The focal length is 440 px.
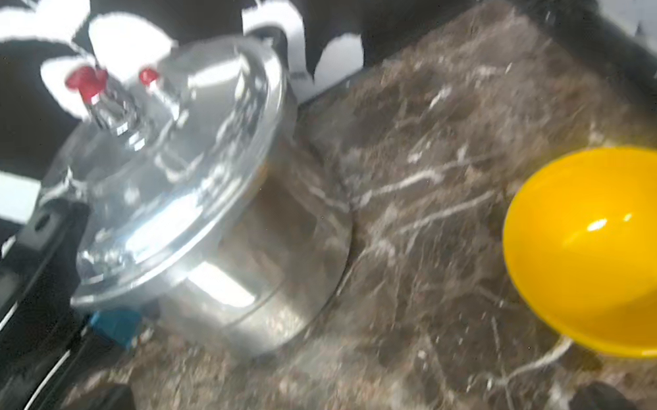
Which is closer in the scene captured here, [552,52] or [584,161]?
[584,161]

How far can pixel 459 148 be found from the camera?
0.377 m

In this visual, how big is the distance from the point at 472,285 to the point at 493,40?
0.241 meters

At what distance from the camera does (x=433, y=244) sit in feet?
1.131

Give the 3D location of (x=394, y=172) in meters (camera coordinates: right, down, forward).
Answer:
(0.059, -0.028, 0.395)

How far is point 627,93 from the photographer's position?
33.0 centimetres

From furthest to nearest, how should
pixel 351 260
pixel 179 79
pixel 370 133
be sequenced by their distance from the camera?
pixel 370 133 → pixel 351 260 → pixel 179 79

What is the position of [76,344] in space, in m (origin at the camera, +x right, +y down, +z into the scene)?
(-0.146, 0.074, 0.274)

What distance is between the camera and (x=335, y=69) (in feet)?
1.675

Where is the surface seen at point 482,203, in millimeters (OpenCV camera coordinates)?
(120, -2, 343)

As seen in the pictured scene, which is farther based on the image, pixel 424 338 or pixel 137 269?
pixel 424 338

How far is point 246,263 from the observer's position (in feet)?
0.940

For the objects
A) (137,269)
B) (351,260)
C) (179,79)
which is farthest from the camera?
(351,260)

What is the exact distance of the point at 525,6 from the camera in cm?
42.1

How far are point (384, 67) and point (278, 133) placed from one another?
0.260 meters

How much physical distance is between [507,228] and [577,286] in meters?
0.051

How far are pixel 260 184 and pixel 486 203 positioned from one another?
0.591 feet

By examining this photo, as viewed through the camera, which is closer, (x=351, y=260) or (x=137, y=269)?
(x=137, y=269)

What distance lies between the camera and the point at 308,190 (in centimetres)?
31.6

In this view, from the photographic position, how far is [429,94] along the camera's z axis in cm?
42.3

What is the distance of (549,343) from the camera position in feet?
0.902

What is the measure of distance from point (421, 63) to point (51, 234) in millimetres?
351

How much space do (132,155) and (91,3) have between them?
208mm
